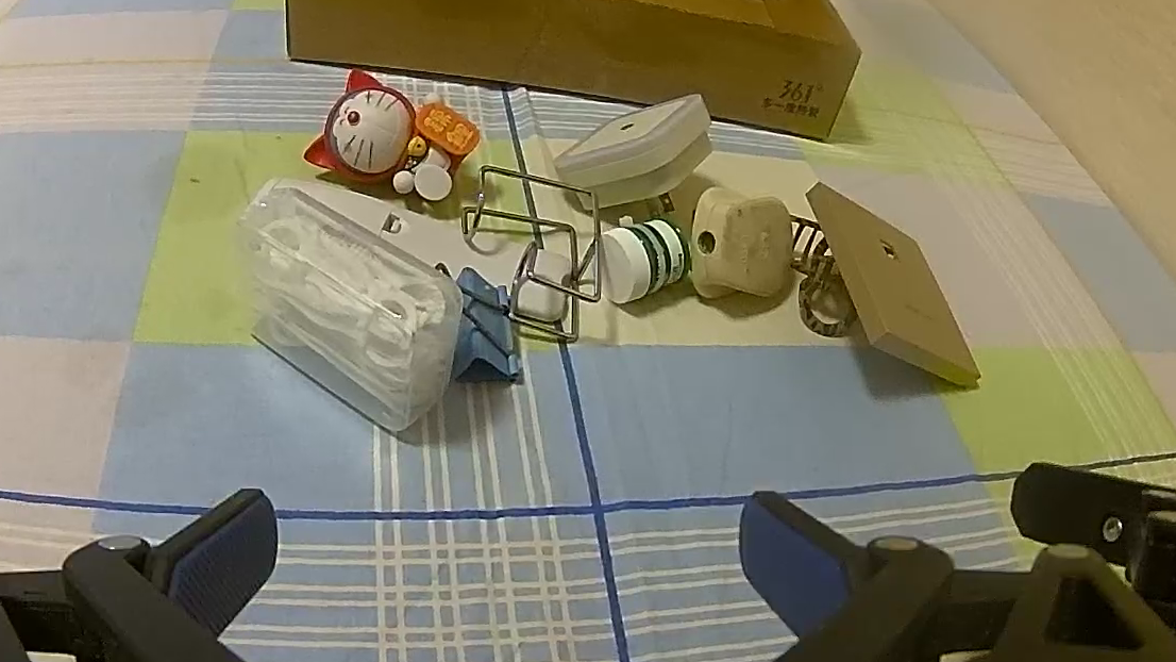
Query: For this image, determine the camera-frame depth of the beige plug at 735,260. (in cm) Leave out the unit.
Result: 32.4
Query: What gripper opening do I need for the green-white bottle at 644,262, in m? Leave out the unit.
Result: 0.038
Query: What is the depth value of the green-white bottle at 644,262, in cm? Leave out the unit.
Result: 32.0
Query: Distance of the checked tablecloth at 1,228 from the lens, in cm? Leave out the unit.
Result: 31.9
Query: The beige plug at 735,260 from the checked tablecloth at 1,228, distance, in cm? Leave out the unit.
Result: 33.6
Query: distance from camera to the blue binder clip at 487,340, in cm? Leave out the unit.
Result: 29.6
